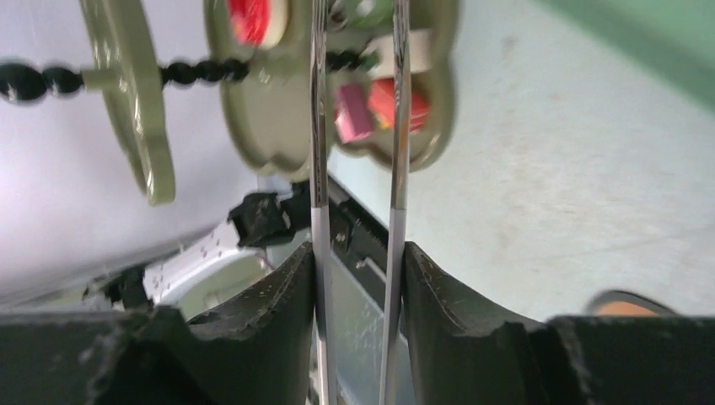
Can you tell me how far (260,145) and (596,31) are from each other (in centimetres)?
32.0

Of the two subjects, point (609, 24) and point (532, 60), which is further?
point (532, 60)

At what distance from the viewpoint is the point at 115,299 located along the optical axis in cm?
61.1

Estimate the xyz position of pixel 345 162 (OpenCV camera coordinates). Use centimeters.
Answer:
(-2.3, -6.1, 54.4)

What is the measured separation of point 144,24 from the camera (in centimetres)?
20.2

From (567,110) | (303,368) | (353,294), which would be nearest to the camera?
(303,368)

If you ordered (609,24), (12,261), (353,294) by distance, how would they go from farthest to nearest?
(12,261) > (353,294) > (609,24)

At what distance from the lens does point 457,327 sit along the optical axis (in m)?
0.06

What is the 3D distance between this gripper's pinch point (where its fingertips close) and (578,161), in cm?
20.5

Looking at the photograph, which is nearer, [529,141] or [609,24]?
[609,24]

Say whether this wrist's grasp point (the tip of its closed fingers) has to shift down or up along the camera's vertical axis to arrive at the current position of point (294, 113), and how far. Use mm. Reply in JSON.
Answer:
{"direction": "up", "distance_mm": 97}

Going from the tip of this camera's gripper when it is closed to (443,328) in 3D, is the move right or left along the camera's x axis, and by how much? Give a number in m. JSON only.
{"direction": "right", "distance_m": 0.017}

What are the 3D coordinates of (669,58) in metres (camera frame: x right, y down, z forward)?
(0.175, -0.081, 0.203)

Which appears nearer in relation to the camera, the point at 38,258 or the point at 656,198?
the point at 656,198

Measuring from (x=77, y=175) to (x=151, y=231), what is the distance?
0.20 metres

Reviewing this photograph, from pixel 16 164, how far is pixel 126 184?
0.17 m

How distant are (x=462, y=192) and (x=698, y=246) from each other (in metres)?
0.19

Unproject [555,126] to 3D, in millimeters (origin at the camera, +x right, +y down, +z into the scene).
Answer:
(147, -58, 273)

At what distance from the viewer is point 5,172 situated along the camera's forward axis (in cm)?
62.7

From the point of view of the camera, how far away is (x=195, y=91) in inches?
28.77

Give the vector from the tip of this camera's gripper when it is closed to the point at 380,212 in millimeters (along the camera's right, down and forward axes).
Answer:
(29, -5, 356)

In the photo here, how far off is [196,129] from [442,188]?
601 mm

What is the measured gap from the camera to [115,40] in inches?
7.98

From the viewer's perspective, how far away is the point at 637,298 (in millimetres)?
260

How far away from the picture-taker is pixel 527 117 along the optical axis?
29.0 centimetres

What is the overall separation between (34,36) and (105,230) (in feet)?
1.29

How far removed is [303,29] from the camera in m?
0.26
